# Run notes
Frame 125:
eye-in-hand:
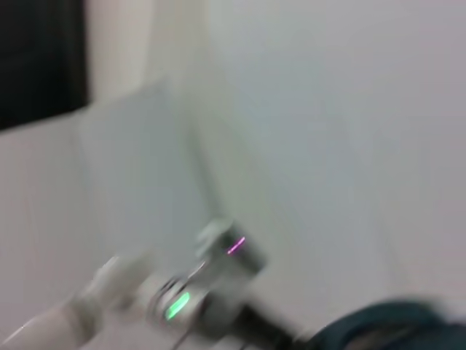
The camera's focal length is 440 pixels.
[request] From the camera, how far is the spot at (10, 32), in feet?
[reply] 10.4 ft
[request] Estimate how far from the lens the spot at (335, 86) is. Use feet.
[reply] 2.5 ft
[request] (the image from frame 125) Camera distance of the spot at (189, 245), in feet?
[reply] 4.6 ft
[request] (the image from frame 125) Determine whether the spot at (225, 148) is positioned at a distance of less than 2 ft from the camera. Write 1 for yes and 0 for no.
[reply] 0
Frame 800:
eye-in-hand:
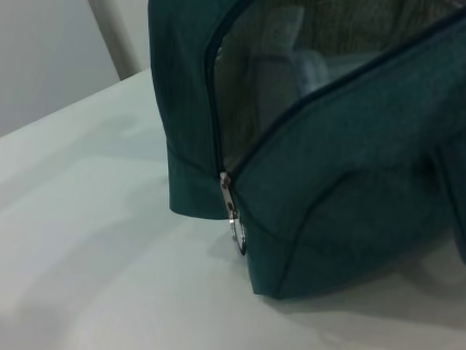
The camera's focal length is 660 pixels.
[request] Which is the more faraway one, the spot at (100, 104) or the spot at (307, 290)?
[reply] the spot at (100, 104)
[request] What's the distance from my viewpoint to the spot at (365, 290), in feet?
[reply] 1.4 ft
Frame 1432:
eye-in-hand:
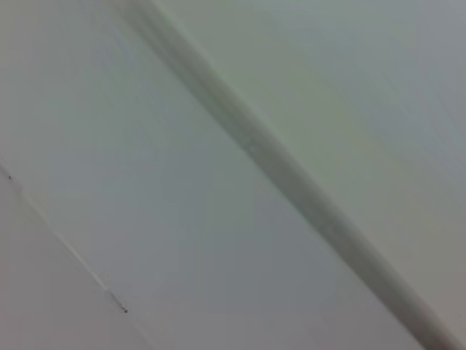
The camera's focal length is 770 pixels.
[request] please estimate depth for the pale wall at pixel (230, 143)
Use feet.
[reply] 4.3 ft
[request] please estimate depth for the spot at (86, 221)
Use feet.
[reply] 4.4 ft
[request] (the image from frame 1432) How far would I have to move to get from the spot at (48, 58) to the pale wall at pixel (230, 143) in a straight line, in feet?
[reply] 1.2 ft
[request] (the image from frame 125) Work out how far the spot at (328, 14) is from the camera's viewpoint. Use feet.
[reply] 2.4 ft
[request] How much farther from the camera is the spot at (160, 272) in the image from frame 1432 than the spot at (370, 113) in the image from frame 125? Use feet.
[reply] 2.0 ft
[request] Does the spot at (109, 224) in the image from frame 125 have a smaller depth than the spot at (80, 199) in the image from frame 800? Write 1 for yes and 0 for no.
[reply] 0
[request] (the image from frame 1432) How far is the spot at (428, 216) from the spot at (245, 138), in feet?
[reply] 1.4 ft
